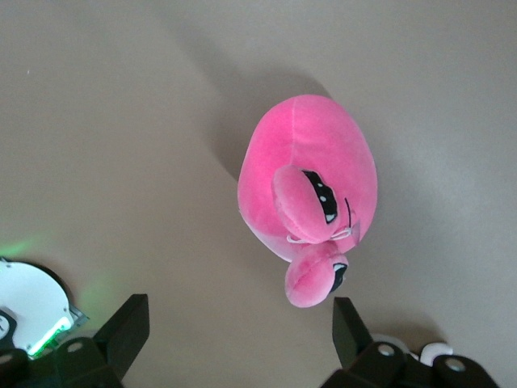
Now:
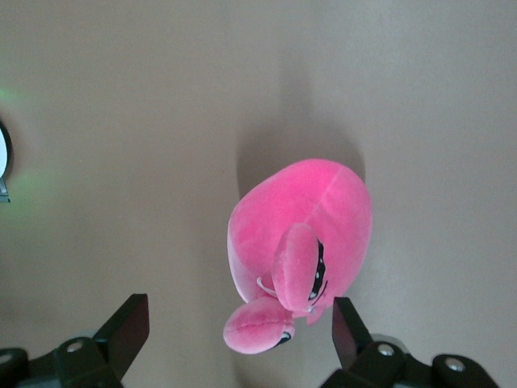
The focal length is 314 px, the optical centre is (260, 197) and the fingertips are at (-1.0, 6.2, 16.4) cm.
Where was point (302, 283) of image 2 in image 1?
[308, 213]
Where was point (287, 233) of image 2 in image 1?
[273, 182]
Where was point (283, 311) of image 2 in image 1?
[322, 248]
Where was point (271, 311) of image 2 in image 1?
[311, 255]
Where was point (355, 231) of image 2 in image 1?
[341, 141]
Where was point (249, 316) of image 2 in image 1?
[295, 271]
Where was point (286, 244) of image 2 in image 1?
[275, 192]
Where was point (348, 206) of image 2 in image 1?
[321, 125]
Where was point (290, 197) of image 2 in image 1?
[266, 154]
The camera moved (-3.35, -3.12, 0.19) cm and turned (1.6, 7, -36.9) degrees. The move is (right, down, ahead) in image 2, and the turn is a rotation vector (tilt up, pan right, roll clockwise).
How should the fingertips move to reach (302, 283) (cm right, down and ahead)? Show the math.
Match in image 1: (308, 213)
Lens distortion: small
With the camera's turn undone = (308, 213) rotated by (-1.6, -7, 36.9) degrees = (250, 235)
Parallax in x = 250 − 302 = -52 px
Pixels from centre = 250 − 260 = -10 px
Depth = (focal length × move right − pixels from centre × move ahead) / parallax = (314 × (-3.35) − (-10) × 0.19) / (-52) = (-1051.9 − (-1.9)) / (-52) = -1050 / (-52) = 20.2 cm
Right of the camera = (x − centre x) × depth / focal length = (302 − 260) × 20.2 / 314 = 2.7 cm
Down from the camera = (y − centre y) × depth / focal length = (283 − 197) × 20.2 / 314 = 5.5 cm
From the fingertips = (right, down, depth) − fingertips = (2.7, 5.5, 20.2) − (-1.0, 6.2, 16.4) = (3.7, -0.7, 3.8) cm
Between the fingers? no
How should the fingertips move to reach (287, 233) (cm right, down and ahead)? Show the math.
Match in image 1: (273, 182)
Lens distortion: small
With the camera's turn undone = (273, 182) rotated by (-1.6, -7, 36.9) degrees = (241, 189)
Parallax in x = 241 − 287 = -46 px
Pixels from centre = 241 − 260 = -19 px
Depth = (focal length × move right − pixels from centre × move ahead) / parallax = (314 × (-3.35) − (-19) × 0.19) / (-46) = (-1051.9 − (-3.61)) / (-46) = -1048.29 / (-46) = 22.8 cm
Right of the camera = (x − centre x) × depth / focal length = (287 − 260) × 22.8 / 314 = 2.0 cm
Down from the camera = (y − centre y) × depth / focal length = (233 − 197) × 22.8 / 314 = 2.6 cm
From the fingertips = (right, down, depth) − fingertips = (2.0, 2.6, 22.8) − (-1.0, 6.2, 16.4) = (3.0, -3.6, 6.4) cm
Between the fingers? no
